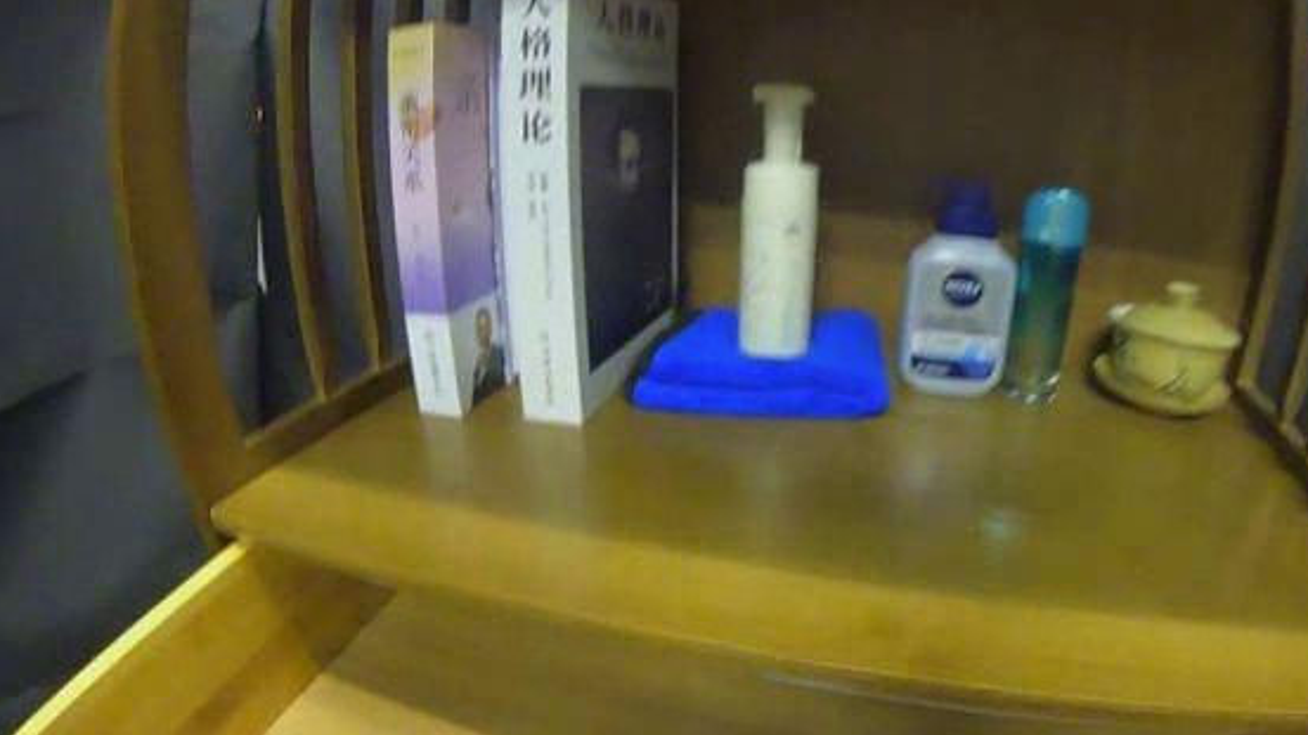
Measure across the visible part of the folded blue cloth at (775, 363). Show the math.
Real span ≈ 12.9 cm
Opposite edges: (649, 363), (885, 363)
Span in the image = 885 - 649 = 236 px
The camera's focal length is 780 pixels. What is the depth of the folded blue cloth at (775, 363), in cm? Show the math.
Distance = focal length × real span / span in the image = 780 × 12.9 / 236 = 42.6 cm
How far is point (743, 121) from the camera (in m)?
0.470
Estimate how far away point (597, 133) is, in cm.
33.8
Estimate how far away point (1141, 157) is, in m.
0.415
